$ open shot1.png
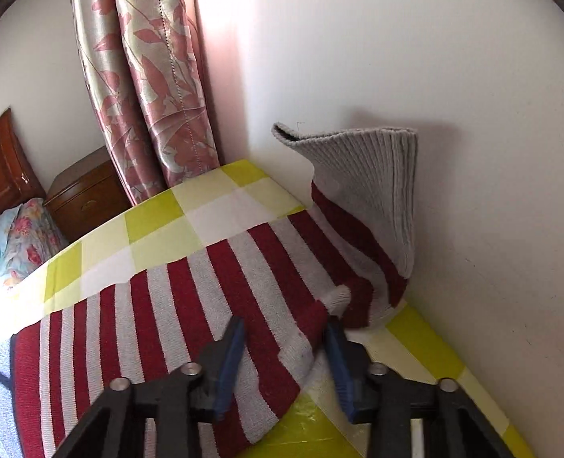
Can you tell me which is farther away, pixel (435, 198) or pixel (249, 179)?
pixel (249, 179)
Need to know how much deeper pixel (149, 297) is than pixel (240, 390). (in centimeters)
3.9
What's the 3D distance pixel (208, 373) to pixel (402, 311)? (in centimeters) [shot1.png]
10.8
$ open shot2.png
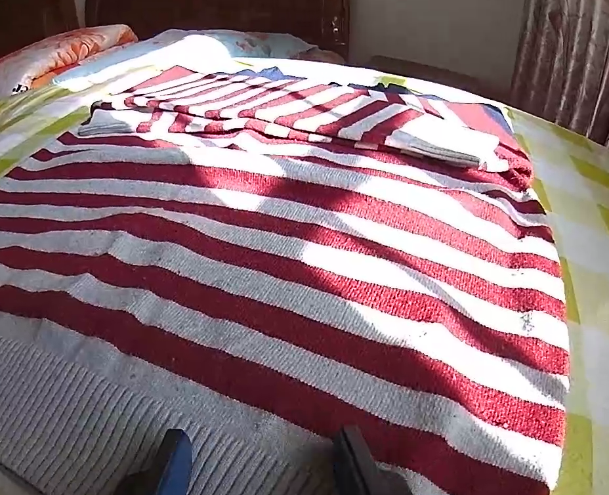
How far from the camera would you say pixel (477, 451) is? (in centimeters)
11.2
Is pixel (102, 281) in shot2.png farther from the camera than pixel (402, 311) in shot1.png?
Yes
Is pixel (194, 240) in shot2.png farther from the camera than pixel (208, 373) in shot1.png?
Yes
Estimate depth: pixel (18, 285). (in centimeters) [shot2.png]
16.4
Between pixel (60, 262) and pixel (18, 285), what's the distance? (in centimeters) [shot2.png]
2.5
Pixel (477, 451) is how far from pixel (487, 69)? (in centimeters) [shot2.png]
178.3
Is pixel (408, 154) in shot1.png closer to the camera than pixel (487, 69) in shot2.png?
Yes
